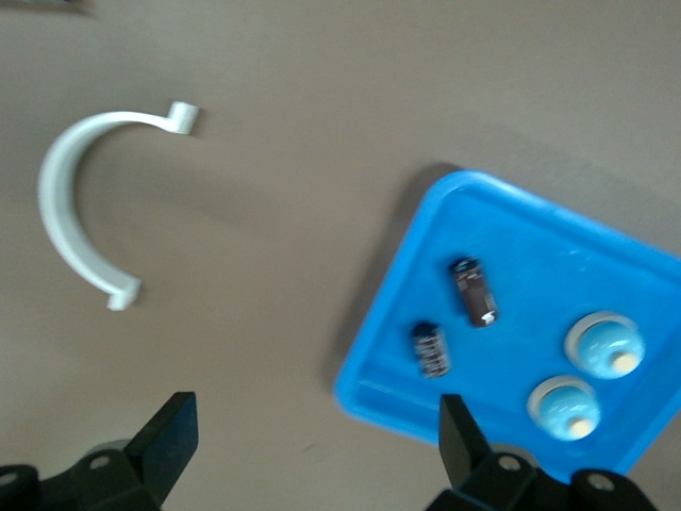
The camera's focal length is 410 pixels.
What's the depth of pixel (75, 262) in this frame?
36.3 cm

distance from pixel (655, 215) to pixel (273, 202)?
35.0 cm

is pixel (547, 287) more distant from the lens than pixel (131, 483)
Reply YES or NO.
YES

Find the depth of pixel (273, 202).
37.0 cm

How far away from the viewer does pixel (170, 384) sit?
43.4 cm

the depth at pixel (71, 332)?
41.4 cm

Estimate how far pixel (75, 262) lies from pixel (547, 287) in the physical scene.
43.8 cm

